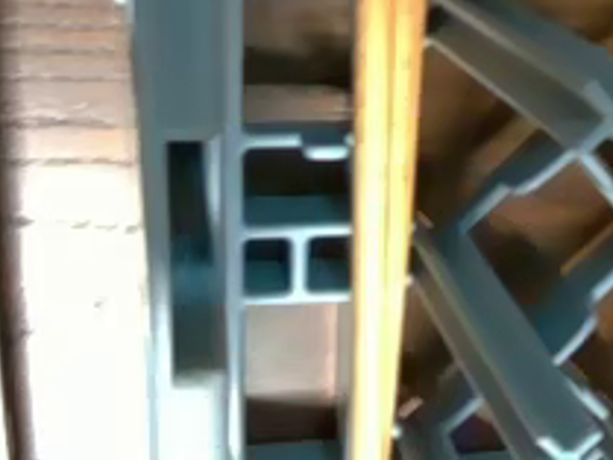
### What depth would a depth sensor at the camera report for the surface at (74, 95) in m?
0.202 m

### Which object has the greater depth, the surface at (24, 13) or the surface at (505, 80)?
the surface at (24, 13)

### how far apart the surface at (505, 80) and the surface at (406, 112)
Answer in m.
0.037 m

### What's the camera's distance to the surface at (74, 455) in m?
0.235 m

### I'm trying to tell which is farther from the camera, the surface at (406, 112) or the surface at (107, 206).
the surface at (107, 206)

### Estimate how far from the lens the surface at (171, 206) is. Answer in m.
0.112 m

